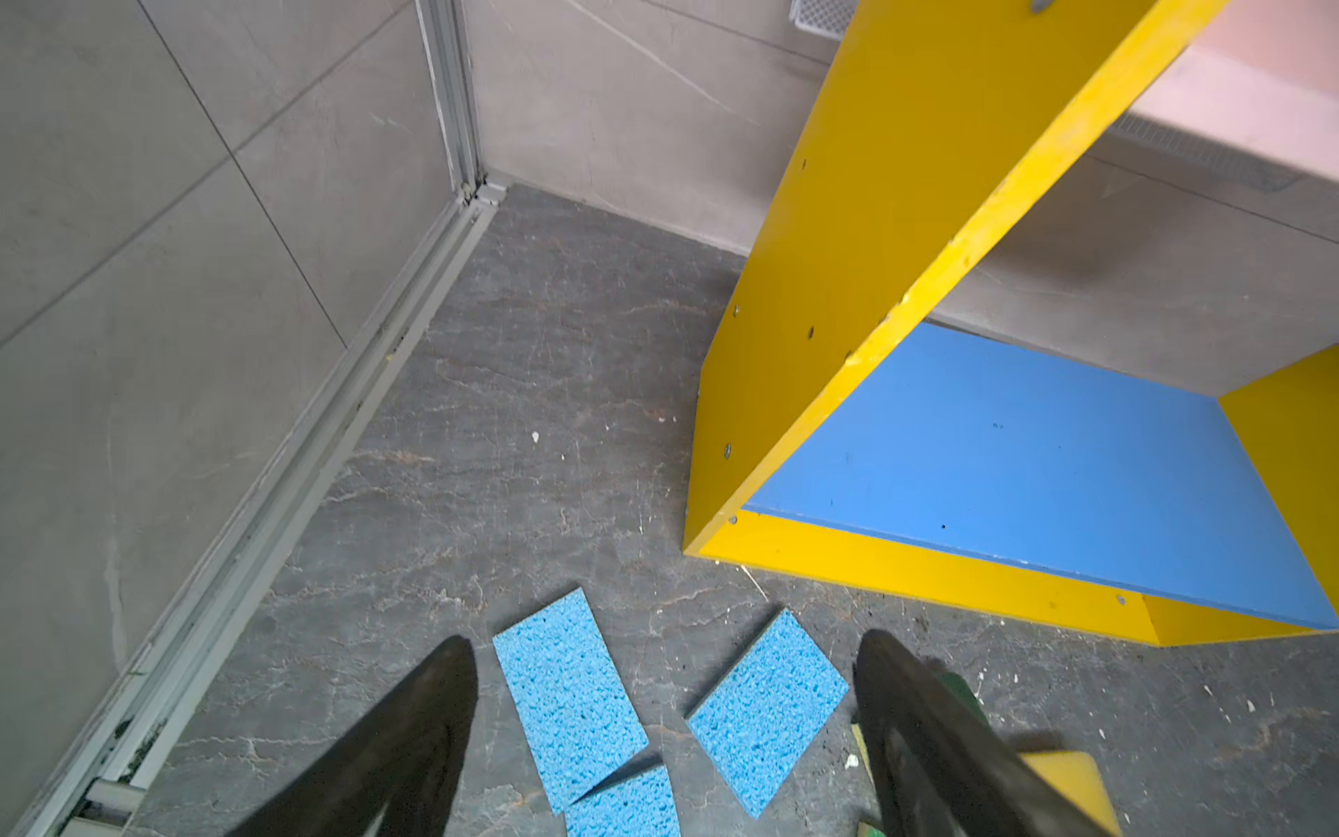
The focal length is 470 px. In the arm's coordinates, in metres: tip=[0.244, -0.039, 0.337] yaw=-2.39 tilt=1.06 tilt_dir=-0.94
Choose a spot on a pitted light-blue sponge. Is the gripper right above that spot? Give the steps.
Pitted light-blue sponge: at (755, 725)
Spot straight below the gripper: (587, 709)
Error right in the picture ≈ 0.132 m
Error up in the picture ≈ -0.010 m
Picture right, in the arm's axes = (cos(yaw), sin(yaw)) = (cos(-2.39), sin(-2.39)) = (-0.731, -0.683)
Picture up, in the arm's axes = (-sin(yaw), cos(yaw)) = (0.683, -0.731)
Move = error right * picture right + error up * picture up = 0.132 * (-0.731, -0.683) + (-0.010) * (0.683, -0.731) = (-0.103, -0.083) m
New position = tip + move = (0.244, -0.039) + (-0.103, -0.083) = (0.141, -0.122) m
Length of the move = sqrt((-0.103)^2 + (-0.083)^2) = 0.132 m
Lined up (within 0.02 m)? 0.132 >= 0.02, so no
